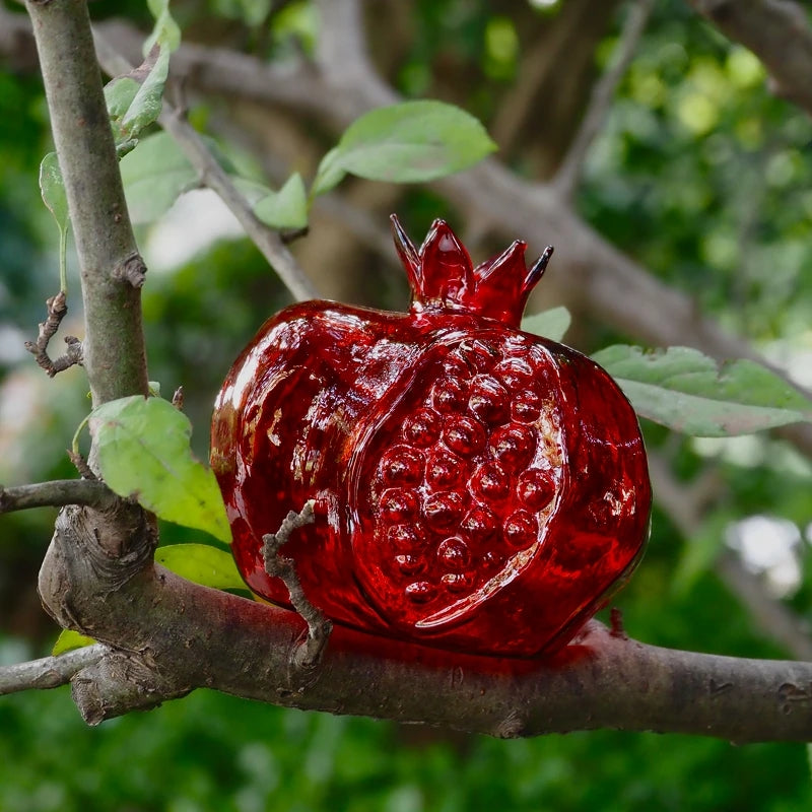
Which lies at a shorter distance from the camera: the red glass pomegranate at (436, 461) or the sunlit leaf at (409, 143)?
The red glass pomegranate
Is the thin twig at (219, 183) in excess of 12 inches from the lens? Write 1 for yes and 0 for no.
1
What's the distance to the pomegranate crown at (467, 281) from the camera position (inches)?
Approx. 15.6 inches
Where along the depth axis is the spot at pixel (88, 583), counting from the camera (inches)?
Approx. 13.3 inches
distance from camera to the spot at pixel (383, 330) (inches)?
Approx. 14.9 inches
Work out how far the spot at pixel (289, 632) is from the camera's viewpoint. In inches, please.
Approx. 14.3 inches
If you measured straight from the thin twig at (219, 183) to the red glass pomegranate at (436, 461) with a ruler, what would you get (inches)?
Approx. 6.3 inches
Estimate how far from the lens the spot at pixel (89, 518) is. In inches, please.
Approx. 13.3 inches
